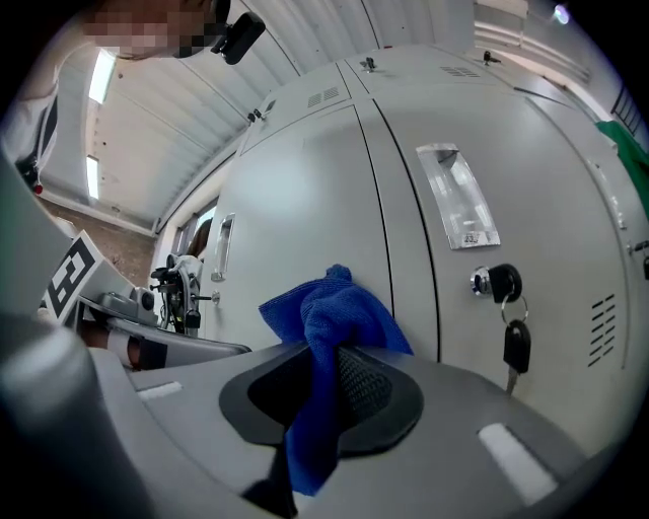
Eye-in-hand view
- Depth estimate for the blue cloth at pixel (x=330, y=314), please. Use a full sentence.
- The blue cloth at pixel (x=330, y=314) lies at roughly 9.8 cm from the camera.
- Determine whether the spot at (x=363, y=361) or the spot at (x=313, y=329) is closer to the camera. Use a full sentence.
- Between the spot at (x=363, y=361) and the spot at (x=313, y=329), the one more in the foreground is the spot at (x=363, y=361).
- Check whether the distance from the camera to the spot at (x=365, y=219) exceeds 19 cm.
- No
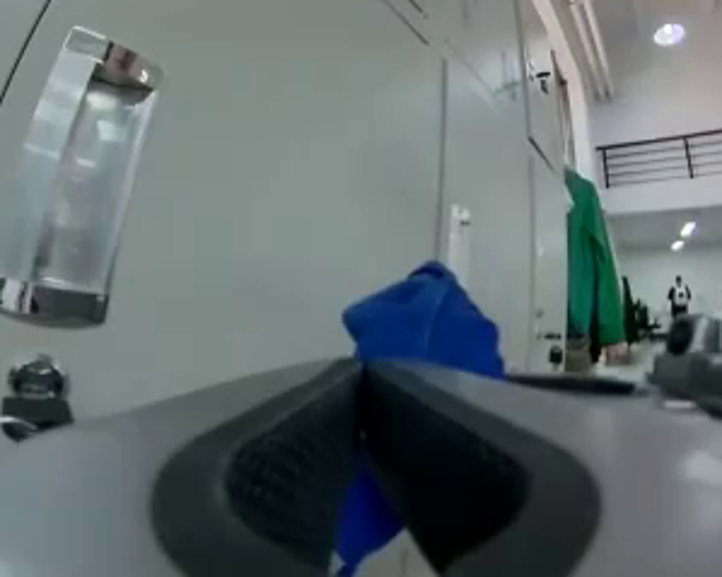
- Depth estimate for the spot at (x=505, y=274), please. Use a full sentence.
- The spot at (x=505, y=274) lies at roughly 43.6 cm from the camera.
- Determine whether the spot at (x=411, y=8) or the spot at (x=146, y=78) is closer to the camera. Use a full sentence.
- Between the spot at (x=411, y=8) and the spot at (x=146, y=78), the one more in the foreground is the spot at (x=146, y=78).
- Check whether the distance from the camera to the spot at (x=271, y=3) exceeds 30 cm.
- No
